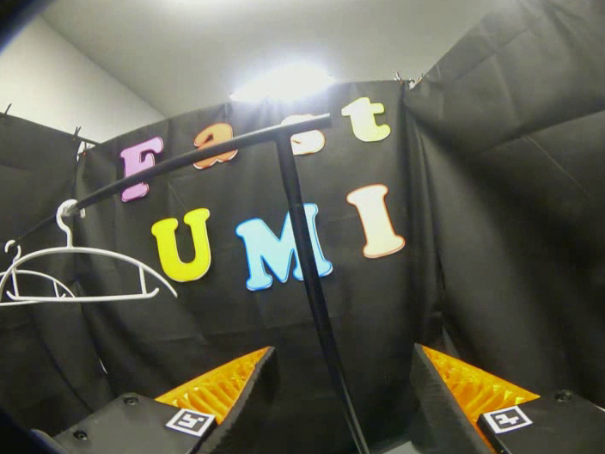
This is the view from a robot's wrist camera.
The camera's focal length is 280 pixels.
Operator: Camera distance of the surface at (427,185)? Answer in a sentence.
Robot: The z-distance from the camera to the surface at (427,185) is 95.1 cm.
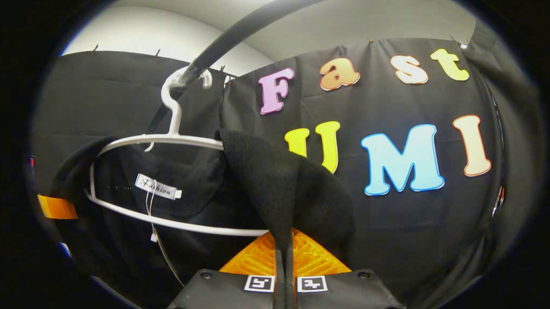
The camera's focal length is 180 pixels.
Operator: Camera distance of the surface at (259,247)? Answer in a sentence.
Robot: The z-distance from the camera to the surface at (259,247) is 10.2 cm.
